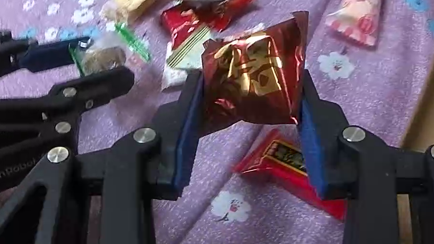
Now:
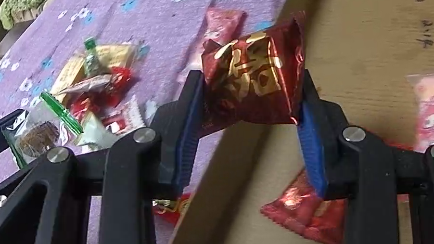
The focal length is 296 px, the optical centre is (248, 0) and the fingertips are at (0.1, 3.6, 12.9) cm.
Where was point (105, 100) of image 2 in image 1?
[210, 20]
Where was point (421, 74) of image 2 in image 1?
out of view
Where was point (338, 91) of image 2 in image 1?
out of view
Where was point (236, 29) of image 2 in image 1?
out of view
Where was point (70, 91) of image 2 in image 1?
out of view
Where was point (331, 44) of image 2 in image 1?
out of view
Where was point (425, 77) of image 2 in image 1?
out of view
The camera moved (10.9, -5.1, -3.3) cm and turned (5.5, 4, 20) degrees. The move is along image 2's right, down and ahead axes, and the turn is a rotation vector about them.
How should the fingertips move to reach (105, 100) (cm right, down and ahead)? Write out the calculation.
In image 1: (210, 20)
Lens distortion: too large to triangulate
Depth ≈ 26.0 cm
Right of the camera ≈ -14.4 cm
Down from the camera ≈ 10.0 cm
From the fingertips = (right, down, depth) - fingertips = (-14.4, 10.0, 26.0) - (0.1, 3.6, 12.9) = (-14.5, 6.4, 13.1) cm
Between the fingers? no
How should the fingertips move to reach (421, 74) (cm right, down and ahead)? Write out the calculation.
In image 1: out of view, so can't triangulate
Depth ≈ 17.8 cm
Right of the camera ≈ 12.1 cm
Down from the camera ≈ 5.2 cm
From the fingertips = (right, down, depth) - fingertips = (12.1, 5.2, 17.8) - (0.1, 3.6, 12.9) = (12.0, 1.6, 4.9) cm
Between the fingers? no
